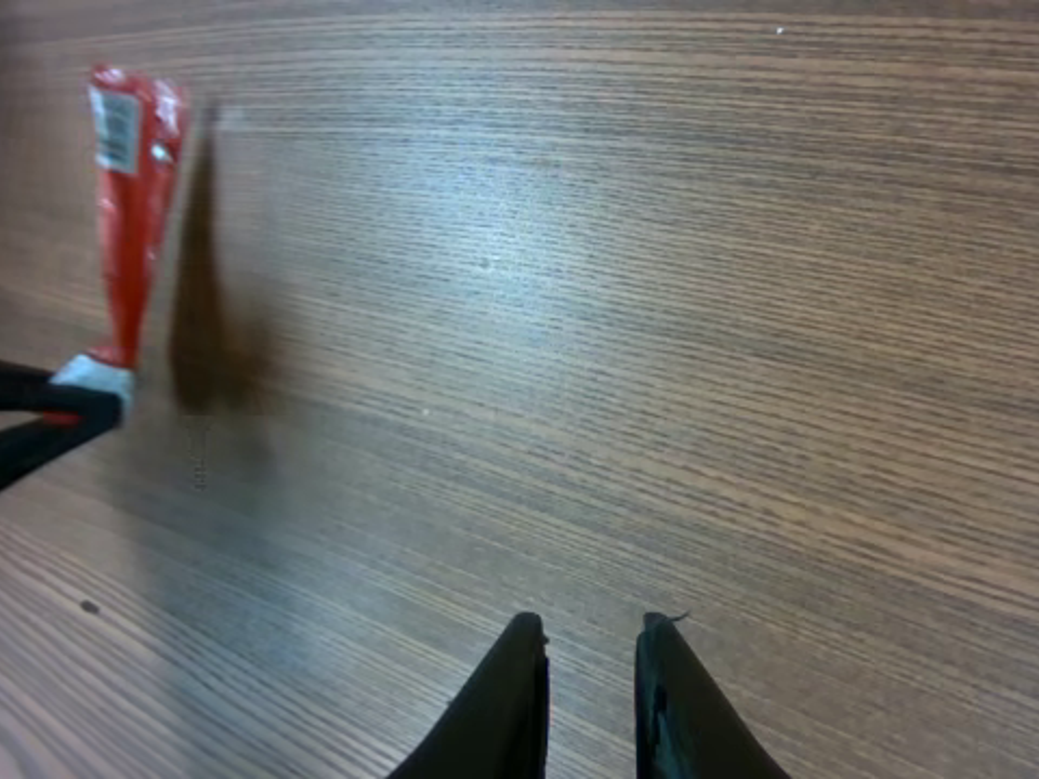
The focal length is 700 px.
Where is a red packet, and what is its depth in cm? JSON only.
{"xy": [137, 100], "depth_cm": 29.8}
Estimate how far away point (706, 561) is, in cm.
21.9
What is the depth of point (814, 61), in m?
0.202
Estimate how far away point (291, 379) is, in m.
0.289
